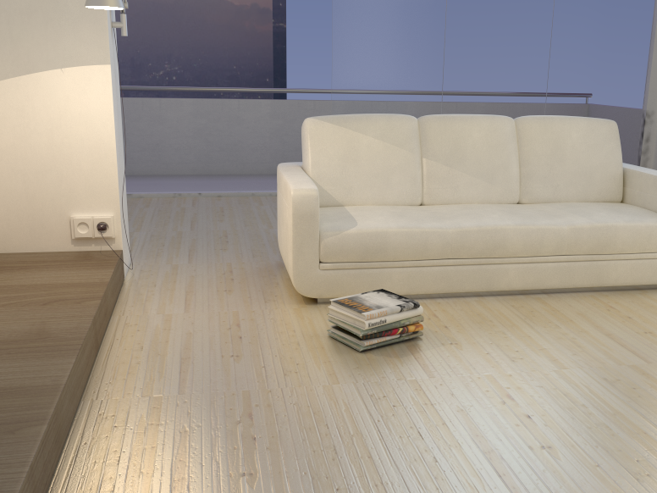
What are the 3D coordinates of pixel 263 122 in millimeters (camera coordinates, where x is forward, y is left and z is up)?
(7576, 641, 1234)

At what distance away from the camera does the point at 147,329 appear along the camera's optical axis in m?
3.25

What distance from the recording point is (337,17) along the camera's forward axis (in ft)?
21.0

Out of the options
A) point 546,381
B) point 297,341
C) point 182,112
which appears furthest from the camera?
point 182,112

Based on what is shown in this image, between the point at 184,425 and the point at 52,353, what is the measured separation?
530 millimetres

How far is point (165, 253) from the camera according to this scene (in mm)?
4557

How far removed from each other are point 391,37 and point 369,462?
4.99 meters

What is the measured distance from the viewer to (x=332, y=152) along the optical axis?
405 centimetres

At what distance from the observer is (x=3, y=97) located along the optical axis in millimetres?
3702

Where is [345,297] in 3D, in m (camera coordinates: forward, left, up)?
(3.18, -0.07, -0.22)

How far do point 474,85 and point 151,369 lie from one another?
475 cm

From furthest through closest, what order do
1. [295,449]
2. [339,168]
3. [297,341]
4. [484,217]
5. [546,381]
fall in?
[339,168] > [484,217] > [297,341] > [546,381] > [295,449]

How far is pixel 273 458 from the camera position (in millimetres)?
2173

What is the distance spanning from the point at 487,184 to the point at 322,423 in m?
2.19

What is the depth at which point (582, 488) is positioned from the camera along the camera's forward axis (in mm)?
2006

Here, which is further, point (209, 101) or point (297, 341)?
point (209, 101)

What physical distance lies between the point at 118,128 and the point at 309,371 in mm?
1870

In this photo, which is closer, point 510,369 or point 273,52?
point 510,369

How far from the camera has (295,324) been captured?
3327 mm

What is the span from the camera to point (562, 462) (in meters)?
2.14

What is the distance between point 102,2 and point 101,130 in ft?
2.88

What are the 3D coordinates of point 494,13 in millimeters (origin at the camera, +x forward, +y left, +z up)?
(6584, -1460, 2043)

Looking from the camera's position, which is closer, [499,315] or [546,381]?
[546,381]
